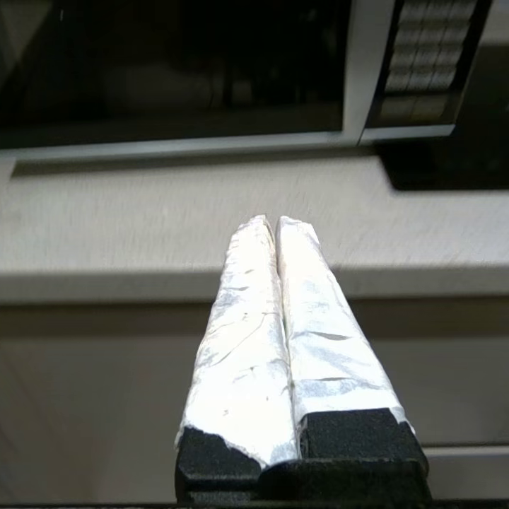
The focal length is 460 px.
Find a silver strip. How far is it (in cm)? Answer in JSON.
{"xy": [408, 131], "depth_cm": 46.2}
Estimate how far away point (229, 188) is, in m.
0.452
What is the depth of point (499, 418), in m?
0.519
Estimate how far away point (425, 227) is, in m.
0.394
